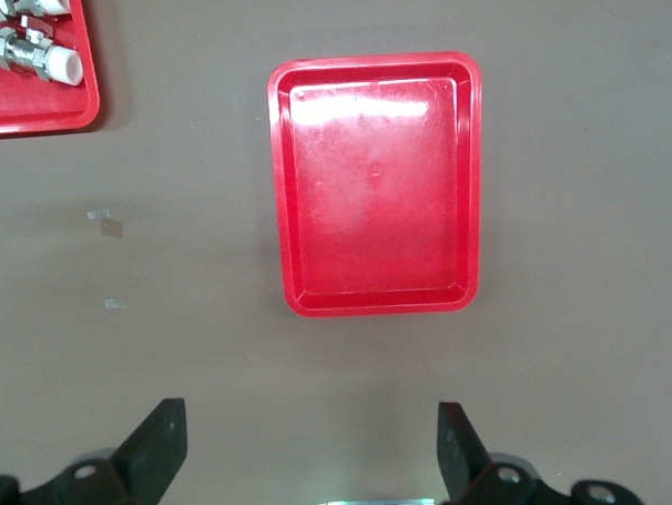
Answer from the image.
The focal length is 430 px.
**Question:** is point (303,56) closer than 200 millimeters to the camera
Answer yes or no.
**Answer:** No.

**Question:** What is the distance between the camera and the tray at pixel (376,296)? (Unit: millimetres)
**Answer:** 606 millimeters.

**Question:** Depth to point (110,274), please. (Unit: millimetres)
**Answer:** 620 millimeters.

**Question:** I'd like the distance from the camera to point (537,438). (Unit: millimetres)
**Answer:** 659 millimeters.

